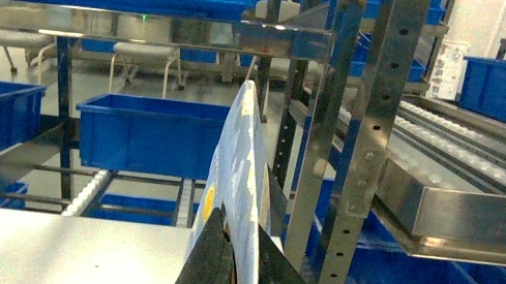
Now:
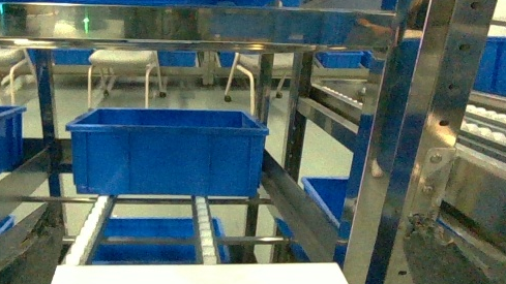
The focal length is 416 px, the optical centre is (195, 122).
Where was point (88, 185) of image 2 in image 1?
[91, 159]
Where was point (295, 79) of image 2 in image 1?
[289, 81]
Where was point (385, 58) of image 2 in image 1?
[322, 69]
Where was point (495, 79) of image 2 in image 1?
[482, 98]
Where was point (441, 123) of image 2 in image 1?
[374, 127]
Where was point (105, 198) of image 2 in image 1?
[104, 172]
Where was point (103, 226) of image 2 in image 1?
[100, 195]
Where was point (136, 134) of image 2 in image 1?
[136, 118]
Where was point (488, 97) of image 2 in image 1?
[467, 114]
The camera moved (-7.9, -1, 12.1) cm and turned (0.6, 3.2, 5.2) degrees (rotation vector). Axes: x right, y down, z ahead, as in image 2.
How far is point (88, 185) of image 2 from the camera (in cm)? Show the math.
Same point in image 1: (91, 159)
Lens distortion: small
Corrected for the turn = (91, 159) rotated by (-0.6, -3.2, -5.2) degrees = (70, 174)
Shift in x = 70 - 88 = -18 px
Pixels from centre = 70 - 195 = -125 px
Depth = (focal length * move right - pixels from centre * move ahead) / shift = (416 * (-7.9) - (-125) * 12.1) / (-18) = (-3286.4 - (-1512.5)) / (-18) = -1773.9 / (-18) = 98.6 cm
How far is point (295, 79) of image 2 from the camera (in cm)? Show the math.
Same point in image 1: (289, 81)
Lens distortion: small
Corrected for the turn = (289, 81) rotated by (-0.6, -3.2, -5.2) degrees = (261, 79)
Shift in x = 261 - 295 = -34 px
Pixels from centre = 261 - 195 = 66 px
Depth = (focal length * move right - pixels from centre * move ahead) / shift = (416 * (-7.9) - 66 * 12.1) / (-34) = (-3286.4 - 798.6) / (-34) = -4085 / (-34) = 120.1 cm
